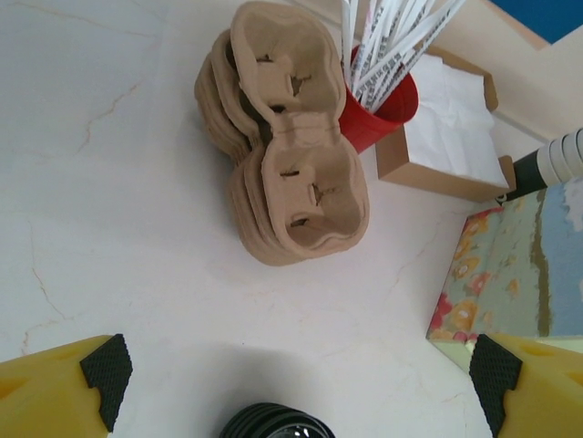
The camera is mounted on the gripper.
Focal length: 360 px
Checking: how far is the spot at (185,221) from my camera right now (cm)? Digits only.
34.8
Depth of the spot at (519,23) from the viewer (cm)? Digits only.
51.8
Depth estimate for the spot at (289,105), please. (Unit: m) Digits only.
0.341
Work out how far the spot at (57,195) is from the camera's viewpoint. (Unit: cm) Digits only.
30.5
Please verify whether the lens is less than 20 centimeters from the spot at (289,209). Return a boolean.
false
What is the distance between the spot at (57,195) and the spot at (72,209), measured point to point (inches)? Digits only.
0.7
